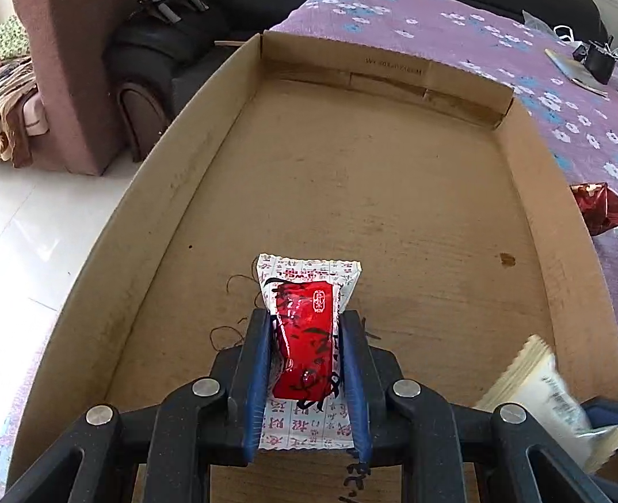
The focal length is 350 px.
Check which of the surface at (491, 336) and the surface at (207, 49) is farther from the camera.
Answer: The surface at (207, 49).
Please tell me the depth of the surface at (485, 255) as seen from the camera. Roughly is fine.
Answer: 7 inches.
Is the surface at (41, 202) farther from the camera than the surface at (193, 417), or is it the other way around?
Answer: The surface at (41, 202).
